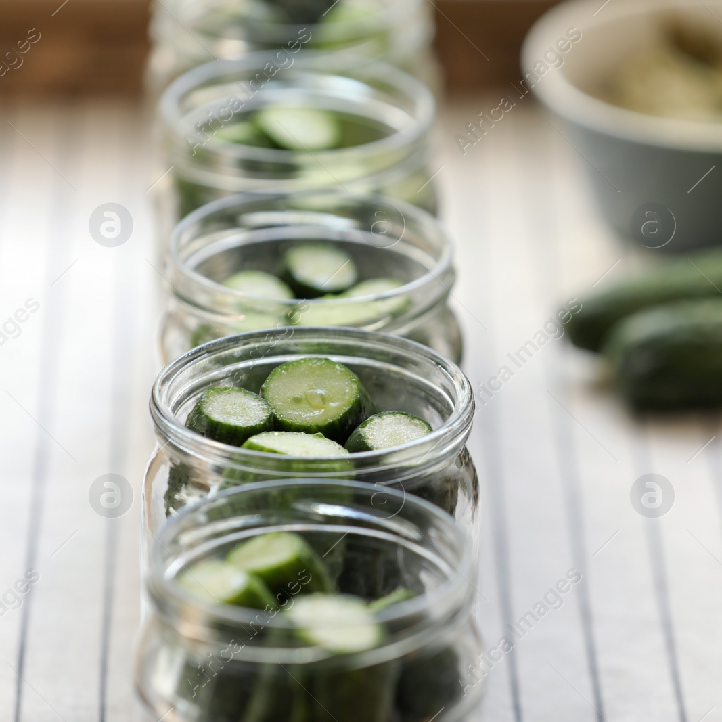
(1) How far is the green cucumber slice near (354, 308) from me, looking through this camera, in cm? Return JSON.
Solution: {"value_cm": 47.1}
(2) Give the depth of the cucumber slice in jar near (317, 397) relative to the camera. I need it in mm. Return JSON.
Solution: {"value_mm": 434}
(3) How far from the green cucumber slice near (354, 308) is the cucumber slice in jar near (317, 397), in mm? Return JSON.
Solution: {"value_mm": 44}
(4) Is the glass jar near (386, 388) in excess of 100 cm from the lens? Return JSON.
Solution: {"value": false}
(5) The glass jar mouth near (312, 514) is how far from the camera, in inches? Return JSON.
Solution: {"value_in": 15.9}
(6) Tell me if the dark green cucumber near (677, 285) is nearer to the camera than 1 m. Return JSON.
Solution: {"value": true}
